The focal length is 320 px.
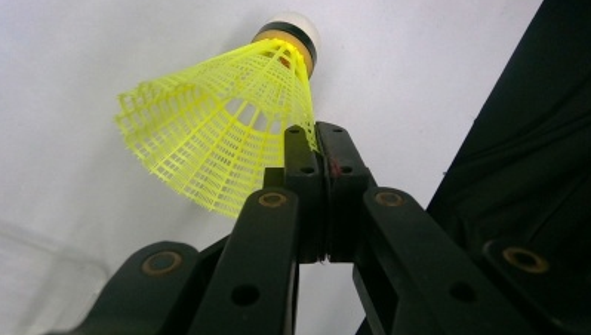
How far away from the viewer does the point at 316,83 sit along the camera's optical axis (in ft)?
0.549

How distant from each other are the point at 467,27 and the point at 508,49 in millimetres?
32

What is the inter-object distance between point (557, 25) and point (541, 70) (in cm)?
3.4

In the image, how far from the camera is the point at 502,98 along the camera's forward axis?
10.51 inches

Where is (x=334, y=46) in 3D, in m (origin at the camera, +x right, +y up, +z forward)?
(0.020, 0.063, 0.167)

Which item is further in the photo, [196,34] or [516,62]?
[516,62]

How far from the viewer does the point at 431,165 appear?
7.44 inches

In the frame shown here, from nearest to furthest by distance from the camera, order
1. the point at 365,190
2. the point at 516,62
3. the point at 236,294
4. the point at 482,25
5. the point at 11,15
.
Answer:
the point at 236,294 < the point at 365,190 < the point at 11,15 < the point at 482,25 < the point at 516,62

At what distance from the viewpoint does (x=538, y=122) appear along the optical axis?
0.878 ft

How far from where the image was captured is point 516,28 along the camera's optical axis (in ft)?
0.629

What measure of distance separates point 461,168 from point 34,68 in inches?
11.88

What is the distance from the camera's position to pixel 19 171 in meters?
0.140

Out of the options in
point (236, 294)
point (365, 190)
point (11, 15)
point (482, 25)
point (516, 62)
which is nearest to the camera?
point (236, 294)

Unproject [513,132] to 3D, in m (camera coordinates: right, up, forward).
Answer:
(0.186, 0.030, 0.272)

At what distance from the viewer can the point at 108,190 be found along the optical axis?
0.491 ft

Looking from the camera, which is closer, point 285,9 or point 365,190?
point 365,190

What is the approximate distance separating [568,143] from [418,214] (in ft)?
0.918

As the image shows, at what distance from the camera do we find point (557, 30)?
25.4 cm

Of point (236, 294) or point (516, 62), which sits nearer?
point (236, 294)

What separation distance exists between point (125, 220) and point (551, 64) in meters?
0.326

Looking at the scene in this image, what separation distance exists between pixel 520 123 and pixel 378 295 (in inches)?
10.50

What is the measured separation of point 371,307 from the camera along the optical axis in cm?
7.8

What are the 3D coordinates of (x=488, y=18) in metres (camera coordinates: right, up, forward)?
(0.112, 0.087, 0.186)
